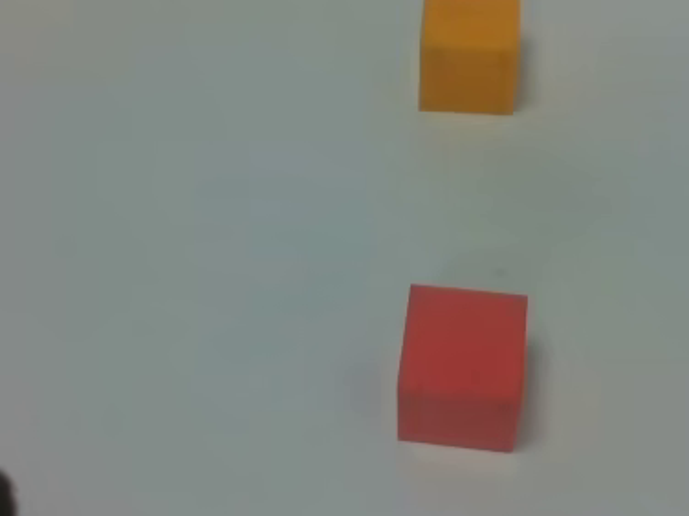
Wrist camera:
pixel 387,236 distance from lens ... 16 in.
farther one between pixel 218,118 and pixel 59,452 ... Pixel 218,118.
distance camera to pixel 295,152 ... 17 in.
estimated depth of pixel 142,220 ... 16 in.
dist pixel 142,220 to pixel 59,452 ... 4 in.
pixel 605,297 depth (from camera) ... 15 in.
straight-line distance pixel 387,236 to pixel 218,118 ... 3 in.
